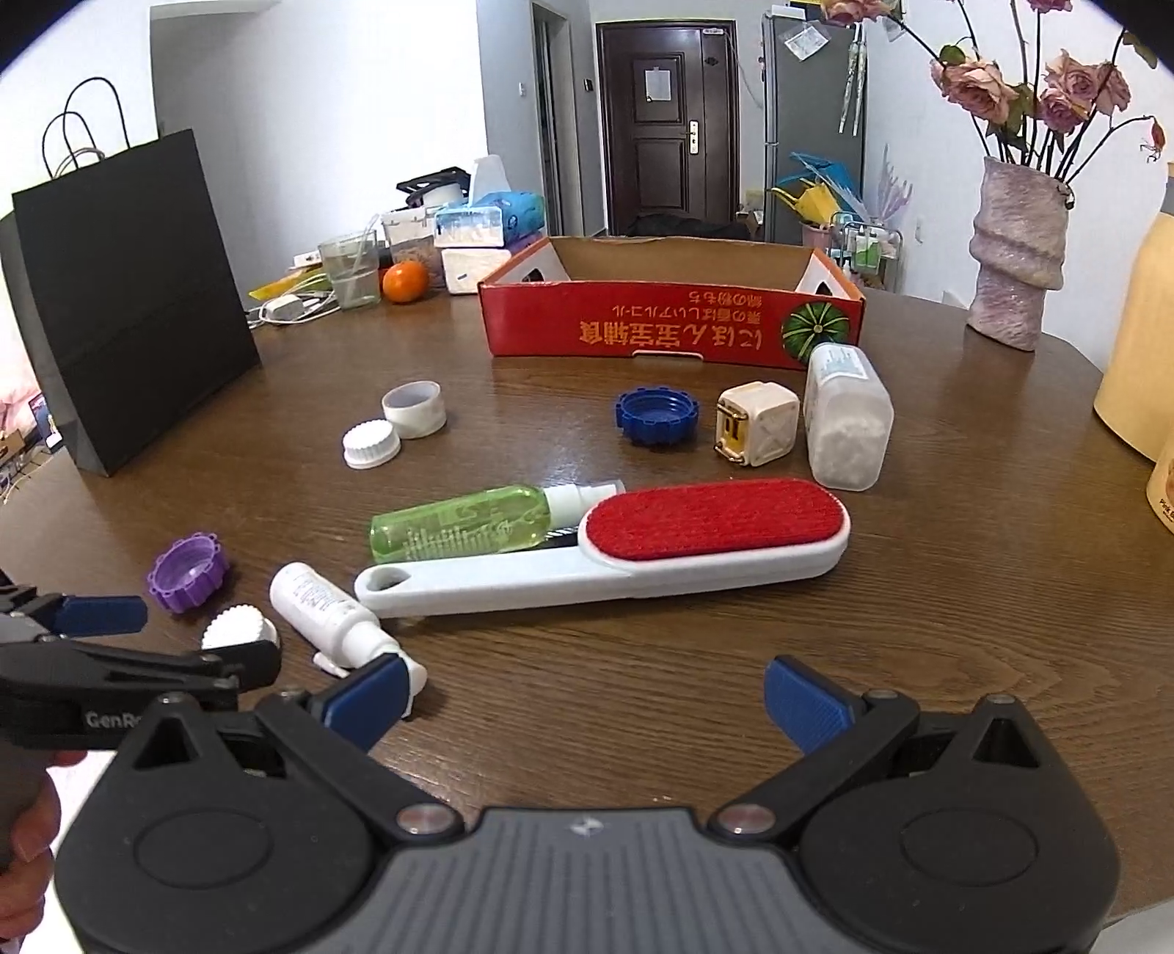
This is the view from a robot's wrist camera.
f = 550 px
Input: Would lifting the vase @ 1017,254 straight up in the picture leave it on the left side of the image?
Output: No
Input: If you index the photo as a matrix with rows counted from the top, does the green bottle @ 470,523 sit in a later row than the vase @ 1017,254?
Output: Yes
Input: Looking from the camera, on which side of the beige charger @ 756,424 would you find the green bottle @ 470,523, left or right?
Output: Left
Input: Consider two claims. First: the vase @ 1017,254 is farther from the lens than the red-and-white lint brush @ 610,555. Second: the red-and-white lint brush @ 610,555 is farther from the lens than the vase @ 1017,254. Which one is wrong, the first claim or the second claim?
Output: The second claim
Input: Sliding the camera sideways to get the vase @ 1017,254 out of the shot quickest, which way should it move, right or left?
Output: Left
